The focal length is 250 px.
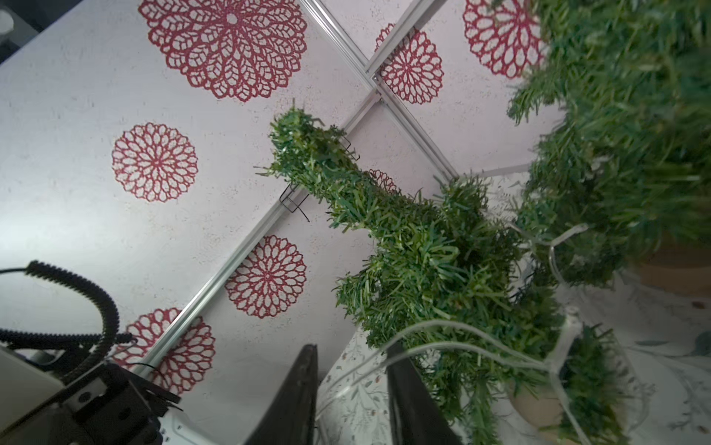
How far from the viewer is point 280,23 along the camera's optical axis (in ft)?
2.187

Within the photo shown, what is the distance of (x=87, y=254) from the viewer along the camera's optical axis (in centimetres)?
54.0

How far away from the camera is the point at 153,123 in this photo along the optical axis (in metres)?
0.575

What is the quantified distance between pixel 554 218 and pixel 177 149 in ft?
2.348

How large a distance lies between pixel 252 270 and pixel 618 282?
0.703 meters

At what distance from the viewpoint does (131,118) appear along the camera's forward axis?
56.0 centimetres

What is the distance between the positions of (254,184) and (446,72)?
0.544 metres

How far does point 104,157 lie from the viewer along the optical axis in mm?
545

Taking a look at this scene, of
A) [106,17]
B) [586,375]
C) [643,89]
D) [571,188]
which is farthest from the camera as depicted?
[106,17]

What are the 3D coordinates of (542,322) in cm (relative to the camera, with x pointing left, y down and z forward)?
(-10.6, 5.4, 13.8)

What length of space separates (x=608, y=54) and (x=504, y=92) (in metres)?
0.406

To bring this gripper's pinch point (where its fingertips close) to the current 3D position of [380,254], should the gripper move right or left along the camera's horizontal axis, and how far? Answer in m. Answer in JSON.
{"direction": "right", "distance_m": 0.021}

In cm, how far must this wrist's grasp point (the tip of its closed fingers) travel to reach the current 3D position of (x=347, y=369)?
60.0

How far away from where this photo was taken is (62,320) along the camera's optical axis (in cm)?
52.8

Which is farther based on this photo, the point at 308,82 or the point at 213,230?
the point at 308,82

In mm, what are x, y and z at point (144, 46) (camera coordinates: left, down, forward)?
(474, -364, 564)

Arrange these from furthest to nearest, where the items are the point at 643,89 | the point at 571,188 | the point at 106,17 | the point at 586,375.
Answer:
the point at 106,17, the point at 571,188, the point at 643,89, the point at 586,375

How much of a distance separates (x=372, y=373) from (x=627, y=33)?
1.896 ft

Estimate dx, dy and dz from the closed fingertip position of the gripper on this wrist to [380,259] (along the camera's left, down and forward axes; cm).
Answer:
(-2.1, -2.0, 10.0)

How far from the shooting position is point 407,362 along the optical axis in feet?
0.267

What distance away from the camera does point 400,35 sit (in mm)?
565

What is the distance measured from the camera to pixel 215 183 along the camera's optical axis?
623 millimetres

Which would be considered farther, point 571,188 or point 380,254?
point 571,188

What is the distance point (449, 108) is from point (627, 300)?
20.59 inches

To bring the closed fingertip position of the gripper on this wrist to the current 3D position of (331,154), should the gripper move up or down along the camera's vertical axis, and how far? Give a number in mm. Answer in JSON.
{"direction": "up", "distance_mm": 91}

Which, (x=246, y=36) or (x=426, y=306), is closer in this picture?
(x=426, y=306)

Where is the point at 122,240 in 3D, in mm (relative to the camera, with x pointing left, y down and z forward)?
(521, 49, 561)
